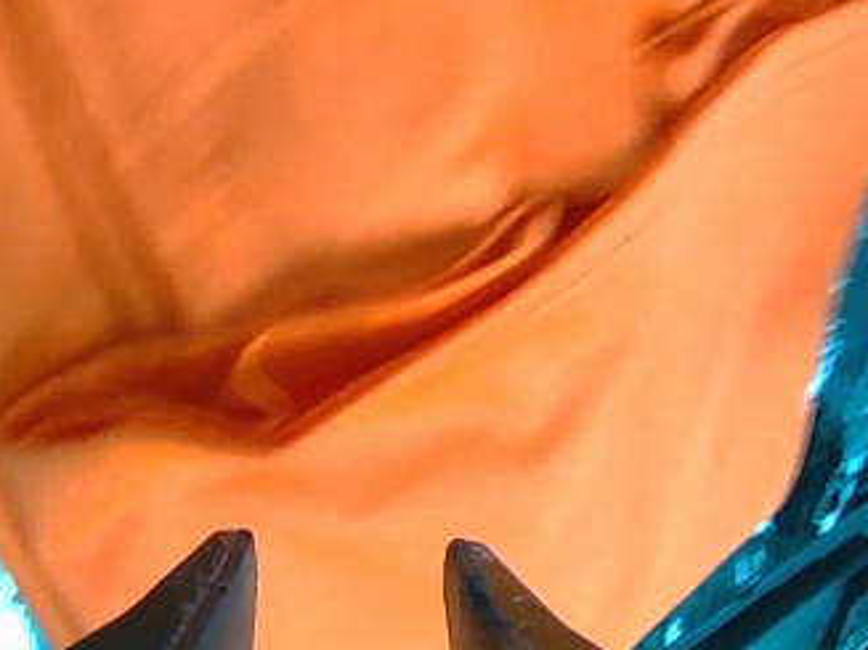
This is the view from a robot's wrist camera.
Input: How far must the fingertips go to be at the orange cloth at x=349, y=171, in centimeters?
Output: 7.3 centimeters
